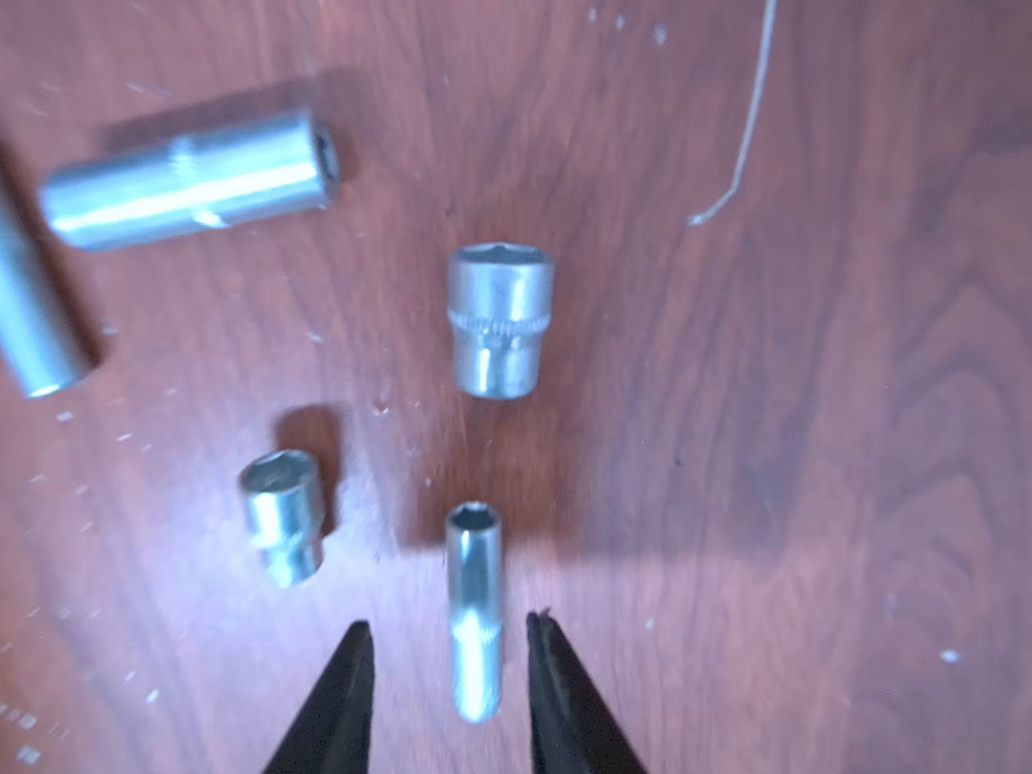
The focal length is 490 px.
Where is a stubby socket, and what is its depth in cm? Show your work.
Position in the image: (498, 276)
Opposite edges: (450, 319), (549, 322)
Size in the image = sqrt((549 - 450)^2 + (322 - 319)^2) = 99 px
True size: about 1.7 cm
Depth = focal length * true size / size in the image = 490 * 1.7 / 99 = 8.4 cm
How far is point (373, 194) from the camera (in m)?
0.09
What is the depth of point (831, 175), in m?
0.09
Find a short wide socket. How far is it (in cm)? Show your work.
Position in the image: (278, 483)
Opposite edges: (249, 527), (323, 509)
Size in the image = sqrt((323 - 249)^2 + (527 - 509)^2) = 76 px
True size: about 1.4 cm
Depth = focal length * true size / size in the image = 490 * 1.4 / 76 = 9.0 cm
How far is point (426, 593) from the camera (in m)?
0.12
